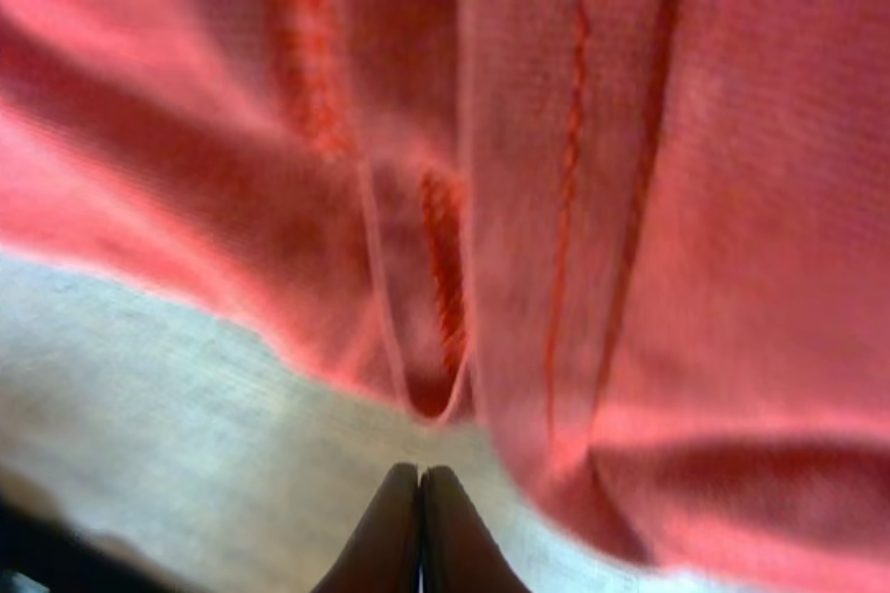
Q1. What horizontal-and-vertical displacement aligns the gripper with the red cloth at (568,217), in centimetres?
A1. 1.9 cm to the right; 5.2 cm up.

